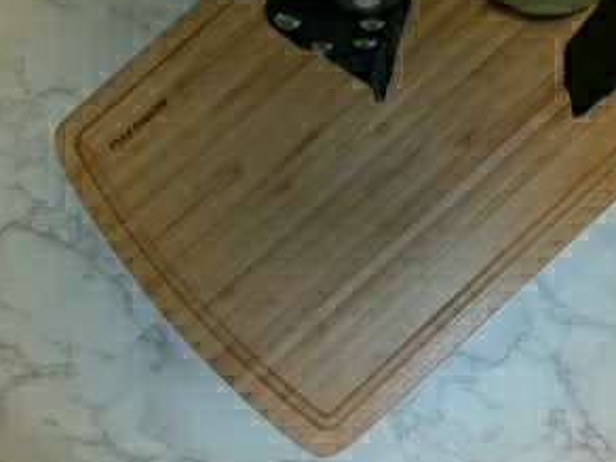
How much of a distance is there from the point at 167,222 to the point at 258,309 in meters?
0.085

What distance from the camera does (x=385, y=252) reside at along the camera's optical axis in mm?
424

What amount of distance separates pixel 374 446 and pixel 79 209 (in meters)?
0.257

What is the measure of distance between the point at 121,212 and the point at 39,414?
146 mm

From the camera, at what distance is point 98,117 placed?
1.507 ft

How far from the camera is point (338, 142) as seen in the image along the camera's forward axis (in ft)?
1.435

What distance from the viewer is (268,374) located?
16.57 inches

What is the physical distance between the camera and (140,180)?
44.9 cm

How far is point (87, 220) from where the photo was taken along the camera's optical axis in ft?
1.523

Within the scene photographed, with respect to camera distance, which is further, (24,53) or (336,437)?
(24,53)

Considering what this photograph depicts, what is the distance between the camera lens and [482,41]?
1.423 ft

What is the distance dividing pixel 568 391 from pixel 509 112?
7.32 inches

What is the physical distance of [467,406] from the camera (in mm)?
418

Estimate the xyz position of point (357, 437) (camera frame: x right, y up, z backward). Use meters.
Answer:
(0.031, -0.129, -0.410)

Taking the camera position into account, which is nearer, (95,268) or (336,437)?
(336,437)

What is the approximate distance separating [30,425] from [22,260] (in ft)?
0.363

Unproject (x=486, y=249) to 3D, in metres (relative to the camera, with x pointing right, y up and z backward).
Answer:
(0.116, -0.012, -0.416)

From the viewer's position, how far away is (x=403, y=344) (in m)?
0.414

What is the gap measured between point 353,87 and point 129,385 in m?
0.250

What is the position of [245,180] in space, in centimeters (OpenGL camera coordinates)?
(-4.2, 3.4, -44.1)

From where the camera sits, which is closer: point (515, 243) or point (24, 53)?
point (515, 243)
